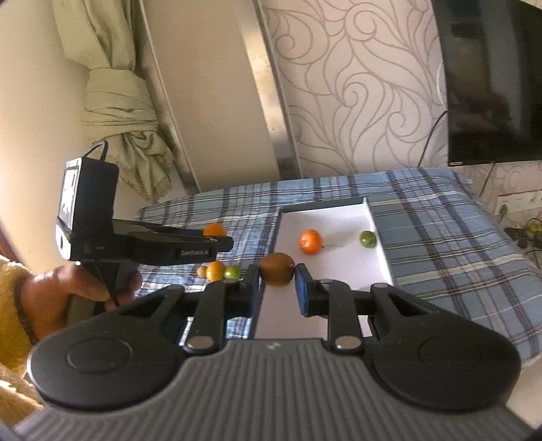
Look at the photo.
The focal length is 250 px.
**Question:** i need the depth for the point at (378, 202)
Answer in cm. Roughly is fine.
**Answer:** 51

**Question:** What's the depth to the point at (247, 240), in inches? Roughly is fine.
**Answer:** 20

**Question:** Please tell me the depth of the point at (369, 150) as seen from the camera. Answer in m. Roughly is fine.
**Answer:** 0.70

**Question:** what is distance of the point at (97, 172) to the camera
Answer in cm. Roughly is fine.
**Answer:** 15

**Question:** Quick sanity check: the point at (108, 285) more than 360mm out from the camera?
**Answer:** nope

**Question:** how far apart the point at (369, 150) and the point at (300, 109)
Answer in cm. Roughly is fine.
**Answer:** 24

